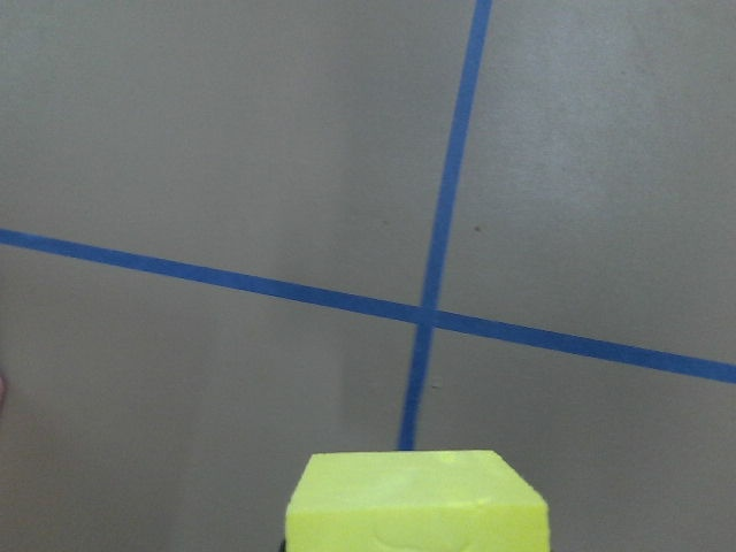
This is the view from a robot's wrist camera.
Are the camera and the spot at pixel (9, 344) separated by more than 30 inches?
no

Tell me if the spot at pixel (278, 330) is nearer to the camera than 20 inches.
yes

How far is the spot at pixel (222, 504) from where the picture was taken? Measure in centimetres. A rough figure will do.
30 centimetres.

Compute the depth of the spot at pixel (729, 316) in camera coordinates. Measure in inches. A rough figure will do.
Maybe 11 inches.

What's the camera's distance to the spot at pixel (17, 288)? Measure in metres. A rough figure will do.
Around 0.35 metres.

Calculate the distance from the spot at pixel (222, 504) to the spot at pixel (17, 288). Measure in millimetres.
roughly 196 millimetres

